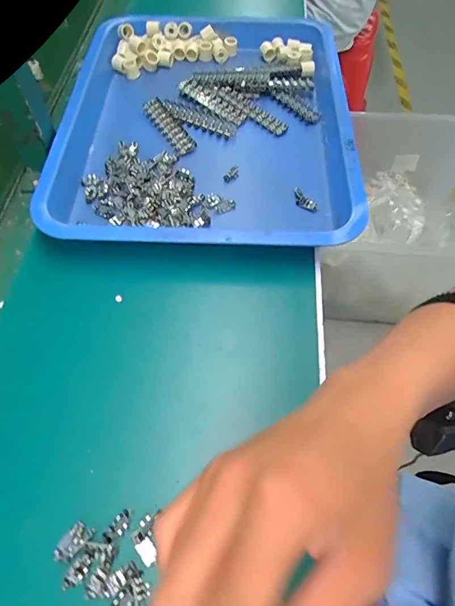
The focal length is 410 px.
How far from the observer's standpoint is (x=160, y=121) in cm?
52.0

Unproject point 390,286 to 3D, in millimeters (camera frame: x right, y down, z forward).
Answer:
(421, -42, 1056)

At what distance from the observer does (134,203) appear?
0.45 metres

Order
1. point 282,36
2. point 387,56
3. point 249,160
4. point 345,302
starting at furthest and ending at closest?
point 387,56 > point 345,302 > point 282,36 > point 249,160

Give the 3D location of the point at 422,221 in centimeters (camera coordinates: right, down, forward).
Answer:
(52.6, -22.0, 109.7)

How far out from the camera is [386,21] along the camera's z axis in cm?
221.2

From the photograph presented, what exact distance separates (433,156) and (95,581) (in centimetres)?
133.5

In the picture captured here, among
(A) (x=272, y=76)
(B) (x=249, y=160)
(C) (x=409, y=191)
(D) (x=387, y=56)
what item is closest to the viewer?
(B) (x=249, y=160)

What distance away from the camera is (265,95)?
1.822 ft

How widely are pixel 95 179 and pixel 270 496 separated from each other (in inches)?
16.67

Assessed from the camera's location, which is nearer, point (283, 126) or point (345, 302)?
point (283, 126)

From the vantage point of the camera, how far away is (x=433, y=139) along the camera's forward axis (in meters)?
1.18

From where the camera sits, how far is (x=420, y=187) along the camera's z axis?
49.77 inches

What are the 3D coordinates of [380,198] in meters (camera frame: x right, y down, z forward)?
(0.415, -0.283, 1.103)

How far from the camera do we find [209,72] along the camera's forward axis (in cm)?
56.6

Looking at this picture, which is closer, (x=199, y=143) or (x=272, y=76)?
(x=199, y=143)

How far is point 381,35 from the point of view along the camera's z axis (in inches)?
79.19

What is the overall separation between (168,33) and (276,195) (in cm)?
34.3

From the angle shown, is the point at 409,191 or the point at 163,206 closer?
the point at 163,206

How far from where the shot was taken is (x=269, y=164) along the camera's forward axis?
494 millimetres

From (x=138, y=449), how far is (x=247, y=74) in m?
0.50

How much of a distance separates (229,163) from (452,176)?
1.02 meters

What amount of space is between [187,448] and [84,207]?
29.6cm
